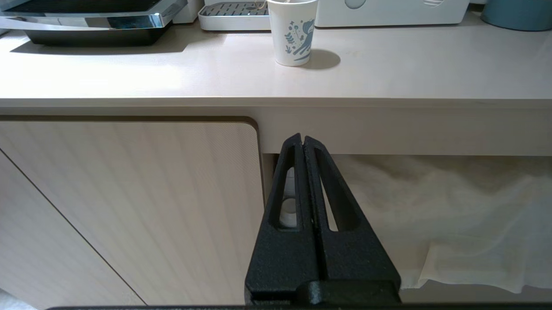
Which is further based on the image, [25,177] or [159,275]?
[159,275]

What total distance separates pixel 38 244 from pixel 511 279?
1106mm

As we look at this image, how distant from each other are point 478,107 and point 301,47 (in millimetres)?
247

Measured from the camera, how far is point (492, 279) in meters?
0.674

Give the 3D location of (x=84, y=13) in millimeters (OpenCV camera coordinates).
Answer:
(-305, -225, 456)

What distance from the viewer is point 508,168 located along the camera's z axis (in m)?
0.630

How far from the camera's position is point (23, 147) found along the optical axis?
443 mm

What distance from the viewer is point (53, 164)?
0.466 metres

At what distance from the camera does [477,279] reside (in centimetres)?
67.8

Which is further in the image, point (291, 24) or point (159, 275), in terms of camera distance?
point (159, 275)

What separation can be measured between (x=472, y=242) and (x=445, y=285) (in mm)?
151

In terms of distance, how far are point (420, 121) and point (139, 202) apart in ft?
1.588

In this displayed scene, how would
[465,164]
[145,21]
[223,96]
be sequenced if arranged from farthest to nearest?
1. [465,164]
2. [145,21]
3. [223,96]

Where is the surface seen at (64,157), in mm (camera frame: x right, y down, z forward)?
(-334, 5, 454)

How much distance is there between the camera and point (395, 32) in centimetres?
51.5

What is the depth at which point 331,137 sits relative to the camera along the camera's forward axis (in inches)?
16.14

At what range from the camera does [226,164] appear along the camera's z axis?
441 mm

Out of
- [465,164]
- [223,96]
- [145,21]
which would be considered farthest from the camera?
[465,164]

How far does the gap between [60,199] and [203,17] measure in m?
0.428

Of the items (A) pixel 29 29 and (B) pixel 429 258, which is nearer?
(A) pixel 29 29

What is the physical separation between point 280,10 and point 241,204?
1.032 ft

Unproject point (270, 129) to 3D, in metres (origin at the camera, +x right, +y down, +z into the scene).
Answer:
(-0.007, -0.036, 0.405)

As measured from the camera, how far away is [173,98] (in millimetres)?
375
